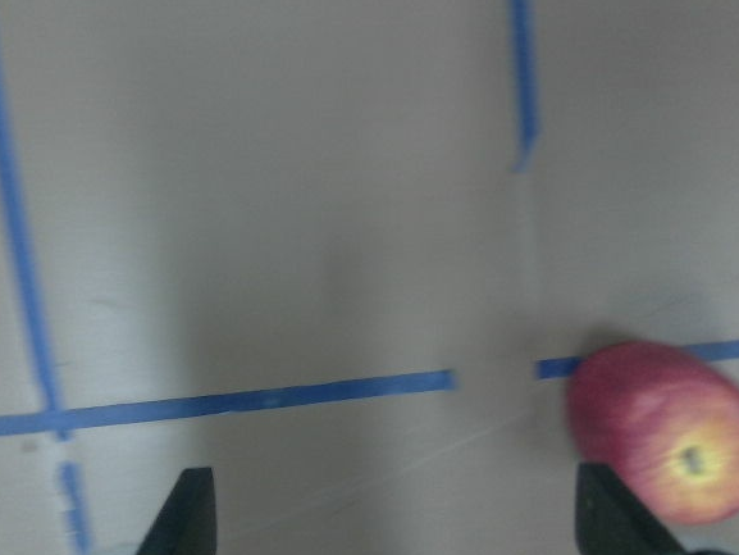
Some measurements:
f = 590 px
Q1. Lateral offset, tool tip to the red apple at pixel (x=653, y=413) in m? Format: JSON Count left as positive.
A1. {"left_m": -0.114}

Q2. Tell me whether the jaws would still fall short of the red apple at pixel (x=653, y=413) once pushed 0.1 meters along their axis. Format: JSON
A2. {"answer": false}

